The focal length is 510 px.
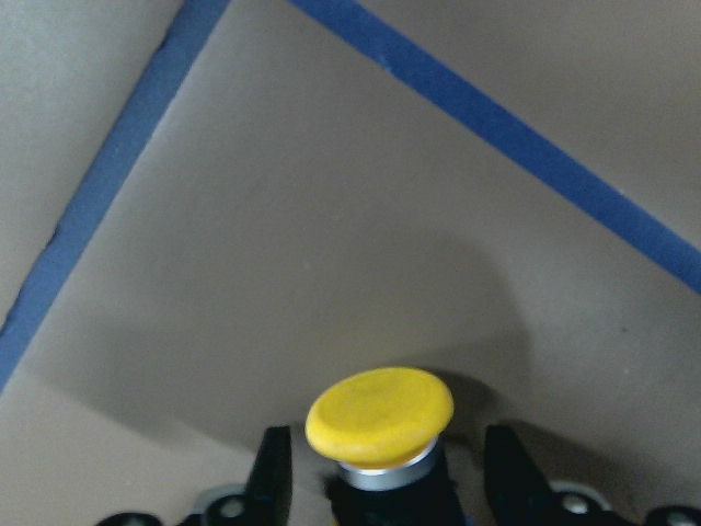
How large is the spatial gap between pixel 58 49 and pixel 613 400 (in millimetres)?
191

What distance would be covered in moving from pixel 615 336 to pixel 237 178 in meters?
0.123

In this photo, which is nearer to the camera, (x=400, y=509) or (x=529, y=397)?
(x=400, y=509)

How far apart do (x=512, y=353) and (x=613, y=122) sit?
73 mm

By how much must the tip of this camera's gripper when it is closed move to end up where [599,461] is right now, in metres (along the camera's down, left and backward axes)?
(0.005, -0.066, -0.001)

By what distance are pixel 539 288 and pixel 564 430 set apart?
0.047 m

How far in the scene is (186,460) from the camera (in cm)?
15.8

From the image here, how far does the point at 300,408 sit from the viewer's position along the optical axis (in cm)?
15.6

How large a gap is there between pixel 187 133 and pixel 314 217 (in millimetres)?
42

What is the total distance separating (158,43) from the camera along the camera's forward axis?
0.450ft

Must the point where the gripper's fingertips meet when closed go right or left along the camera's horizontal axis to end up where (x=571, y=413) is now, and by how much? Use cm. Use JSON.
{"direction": "right", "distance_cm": 5.6}

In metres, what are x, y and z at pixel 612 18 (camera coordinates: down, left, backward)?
(-0.068, -0.071, -0.140)

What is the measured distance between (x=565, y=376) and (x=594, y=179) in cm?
6.0

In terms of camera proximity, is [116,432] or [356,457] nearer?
[356,457]

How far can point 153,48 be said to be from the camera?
13.7 centimetres

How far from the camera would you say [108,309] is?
0.150 m

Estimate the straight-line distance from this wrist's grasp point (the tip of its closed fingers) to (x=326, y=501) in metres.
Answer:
0.027

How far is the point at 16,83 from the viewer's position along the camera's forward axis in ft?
0.452

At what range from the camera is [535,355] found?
0.508ft

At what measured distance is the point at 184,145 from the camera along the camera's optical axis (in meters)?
0.142

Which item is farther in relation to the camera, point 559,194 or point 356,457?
point 559,194

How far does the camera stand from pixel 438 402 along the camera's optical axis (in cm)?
13.0

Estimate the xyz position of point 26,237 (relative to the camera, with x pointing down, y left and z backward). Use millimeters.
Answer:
(-7, 94, -145)

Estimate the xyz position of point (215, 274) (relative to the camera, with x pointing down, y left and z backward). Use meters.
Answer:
(0.004, 0.041, -0.149)
